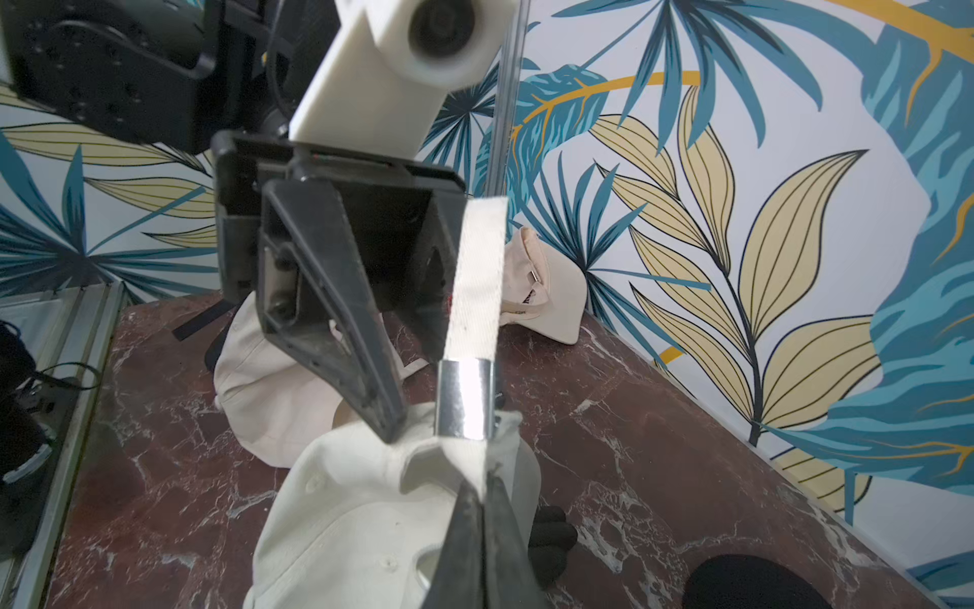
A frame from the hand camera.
Not the length, the width: how wide is the shiny buckle, in centimetres? Number only.
1.6
